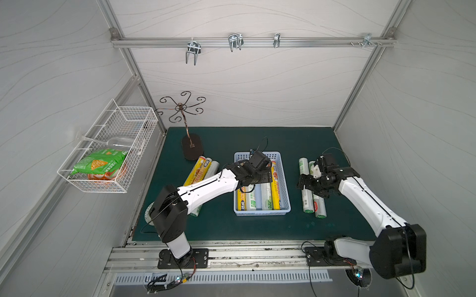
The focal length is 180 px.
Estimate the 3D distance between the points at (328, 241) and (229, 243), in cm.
41.0
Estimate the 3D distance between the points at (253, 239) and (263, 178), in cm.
28.9
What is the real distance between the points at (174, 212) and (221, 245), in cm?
46.3
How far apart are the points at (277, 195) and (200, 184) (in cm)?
50.1
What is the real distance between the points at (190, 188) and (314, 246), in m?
0.577
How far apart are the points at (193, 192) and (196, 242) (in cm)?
46.3
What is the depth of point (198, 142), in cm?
112.6
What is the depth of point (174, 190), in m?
0.466
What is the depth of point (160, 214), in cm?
46.7
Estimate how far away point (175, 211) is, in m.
0.435
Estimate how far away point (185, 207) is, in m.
0.439
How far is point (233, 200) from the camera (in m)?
0.829
